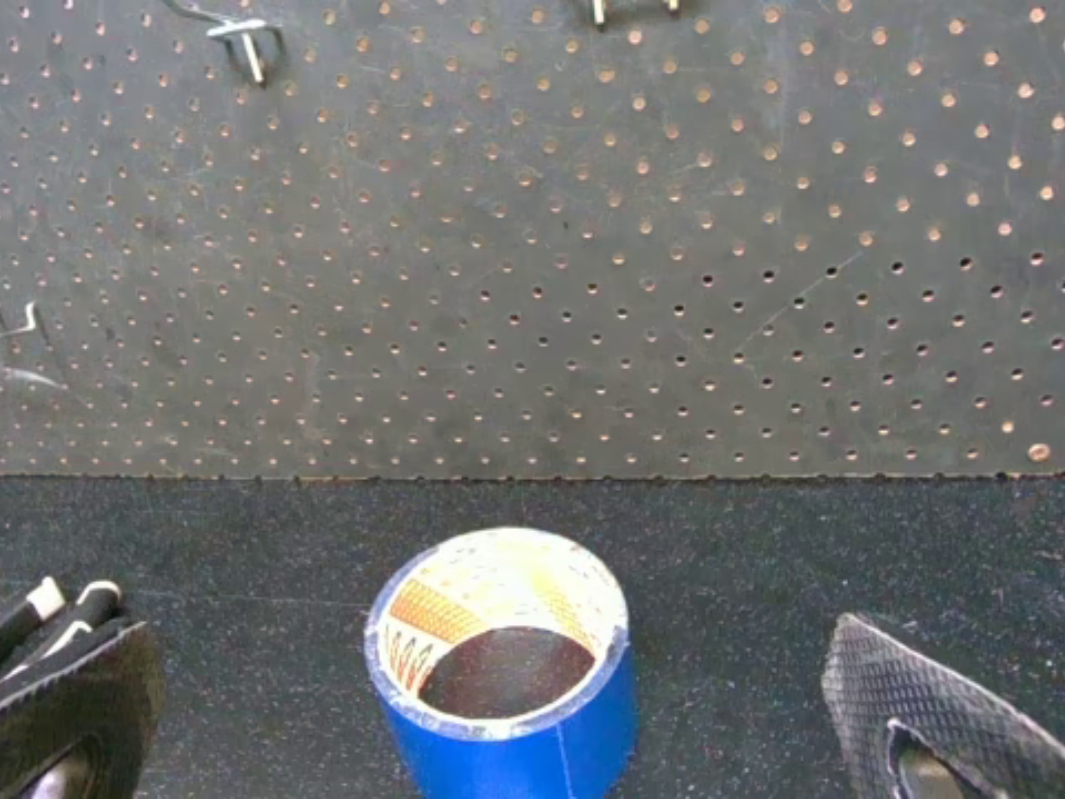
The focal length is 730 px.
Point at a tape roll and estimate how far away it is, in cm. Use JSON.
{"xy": [500, 609], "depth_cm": 29.7}
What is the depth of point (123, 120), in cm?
35.4
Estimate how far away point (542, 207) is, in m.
0.324
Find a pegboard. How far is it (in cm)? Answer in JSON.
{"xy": [735, 240], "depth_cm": 31.0}
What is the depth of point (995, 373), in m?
0.310
